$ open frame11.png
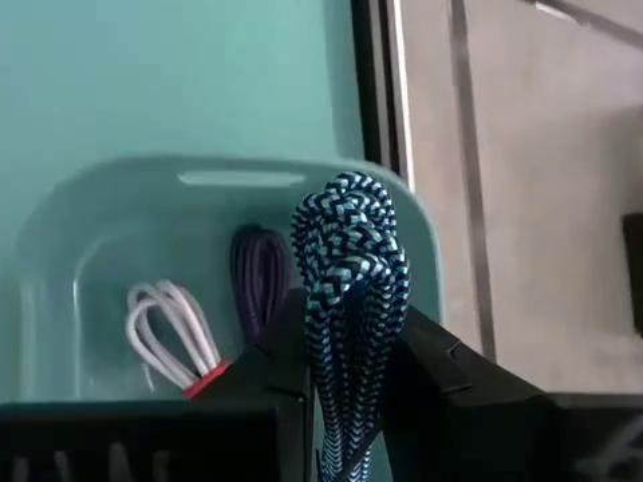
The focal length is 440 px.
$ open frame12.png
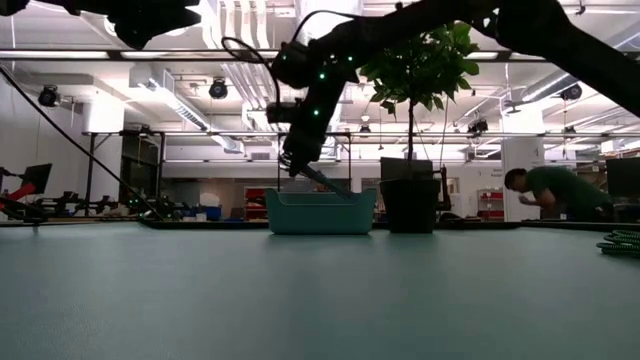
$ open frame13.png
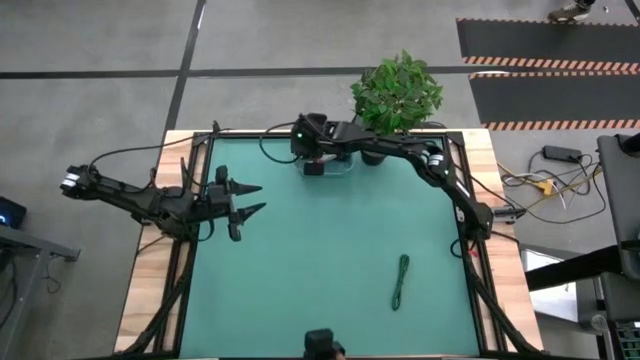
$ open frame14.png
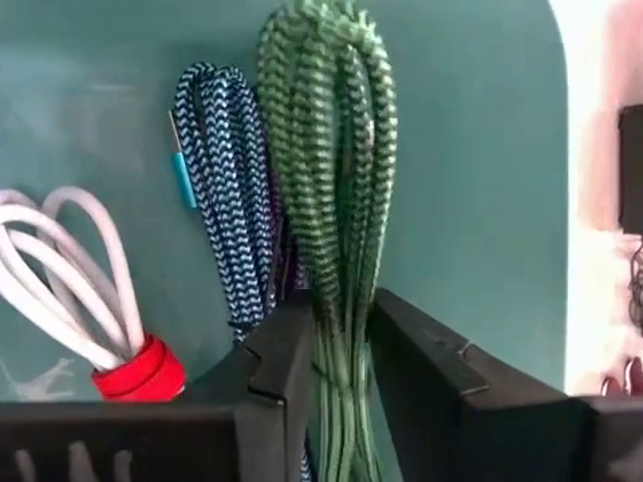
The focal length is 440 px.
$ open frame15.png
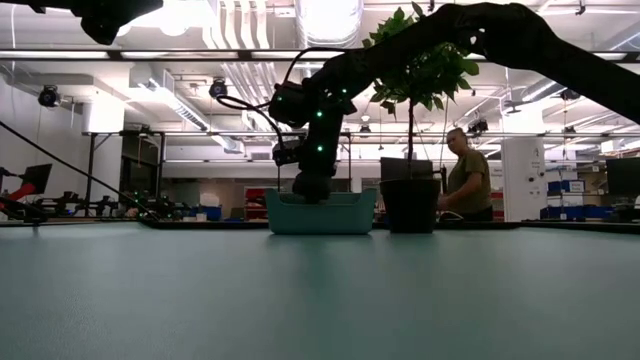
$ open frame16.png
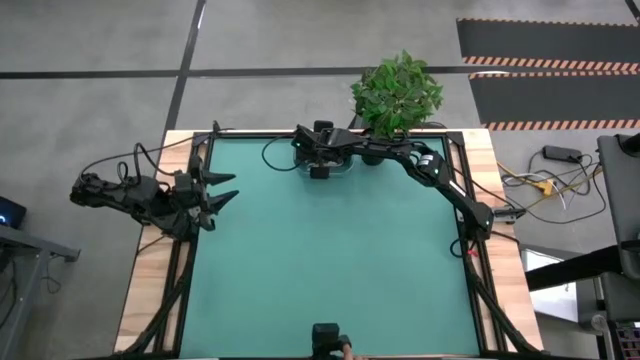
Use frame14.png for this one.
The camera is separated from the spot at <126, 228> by 0.12 m.
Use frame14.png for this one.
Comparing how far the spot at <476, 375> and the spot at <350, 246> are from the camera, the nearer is the spot at <476, 375>.
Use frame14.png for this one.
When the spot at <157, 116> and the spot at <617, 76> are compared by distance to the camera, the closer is the spot at <157, 116>.
